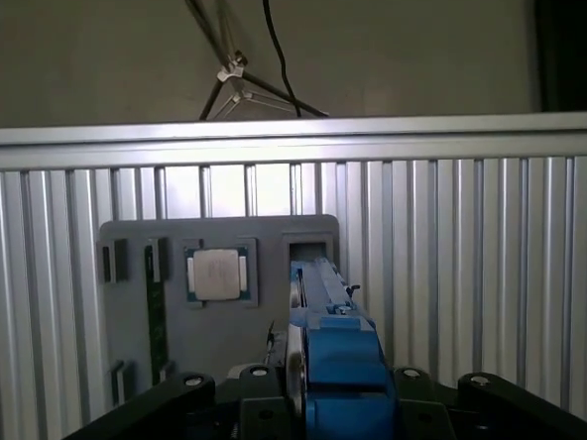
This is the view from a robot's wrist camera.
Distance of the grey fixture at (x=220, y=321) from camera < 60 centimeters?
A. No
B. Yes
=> B.
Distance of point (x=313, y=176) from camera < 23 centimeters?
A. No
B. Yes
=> A.
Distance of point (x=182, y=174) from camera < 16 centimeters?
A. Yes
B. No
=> B.
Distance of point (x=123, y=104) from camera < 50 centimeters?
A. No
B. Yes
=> A.
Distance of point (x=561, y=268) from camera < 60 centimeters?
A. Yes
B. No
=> A.
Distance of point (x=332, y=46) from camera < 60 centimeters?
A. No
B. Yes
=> A.
